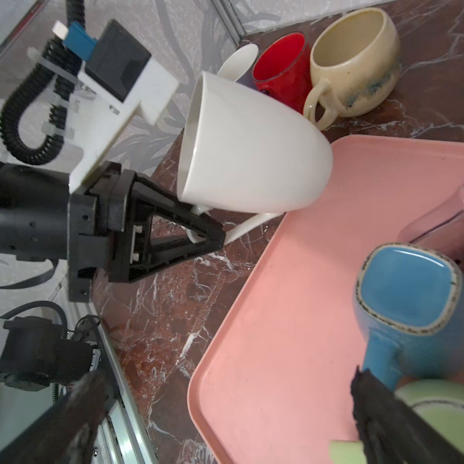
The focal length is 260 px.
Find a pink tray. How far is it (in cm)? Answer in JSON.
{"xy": [270, 398], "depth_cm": 27.1}
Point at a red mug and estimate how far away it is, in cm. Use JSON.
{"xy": [282, 81], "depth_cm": 36.7}
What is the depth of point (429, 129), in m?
0.294
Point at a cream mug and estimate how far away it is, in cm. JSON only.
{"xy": [370, 70], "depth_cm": 29.0}
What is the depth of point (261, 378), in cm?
28.5
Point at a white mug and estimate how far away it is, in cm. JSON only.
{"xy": [256, 157], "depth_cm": 16.6}
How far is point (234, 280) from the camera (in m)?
0.367
